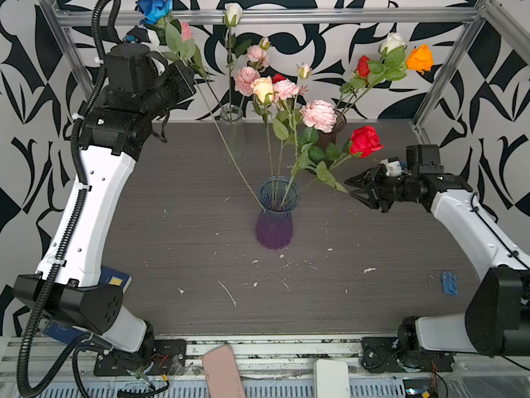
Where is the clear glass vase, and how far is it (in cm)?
(232, 131), 104.7 cm
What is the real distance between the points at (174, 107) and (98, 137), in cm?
78.8
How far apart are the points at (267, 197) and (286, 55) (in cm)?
50.5
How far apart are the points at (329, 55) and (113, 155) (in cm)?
85.1
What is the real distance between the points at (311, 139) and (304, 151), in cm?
3.4
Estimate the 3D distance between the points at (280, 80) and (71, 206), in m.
0.487
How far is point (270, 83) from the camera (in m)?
0.710
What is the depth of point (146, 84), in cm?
51.2
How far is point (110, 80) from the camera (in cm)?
48.8
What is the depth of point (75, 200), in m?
0.426
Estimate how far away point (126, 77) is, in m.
0.477
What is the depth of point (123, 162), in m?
0.457
